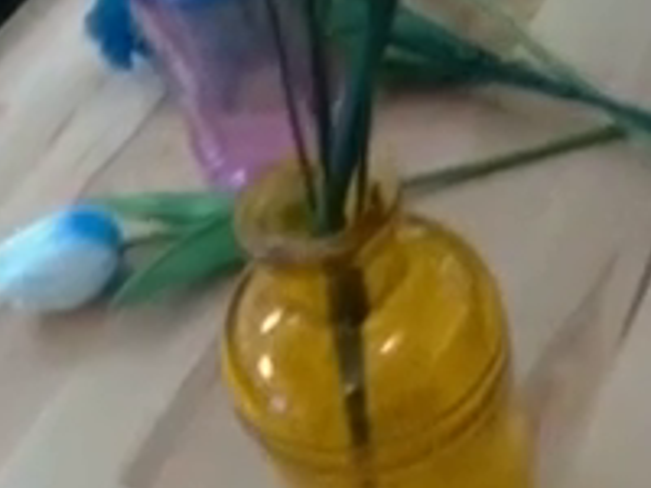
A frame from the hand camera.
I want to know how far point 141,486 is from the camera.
It's 12.9 in away.
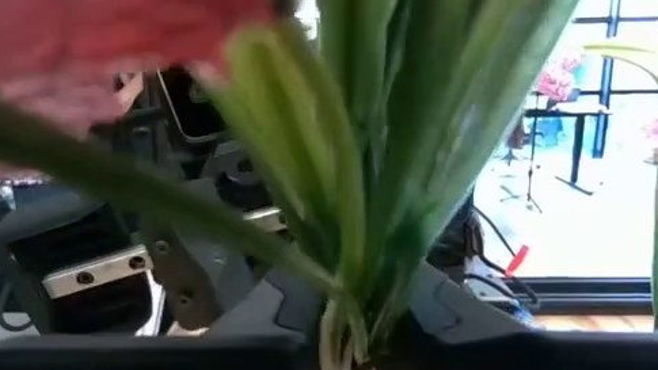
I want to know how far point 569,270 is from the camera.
It's 27.2 in away.
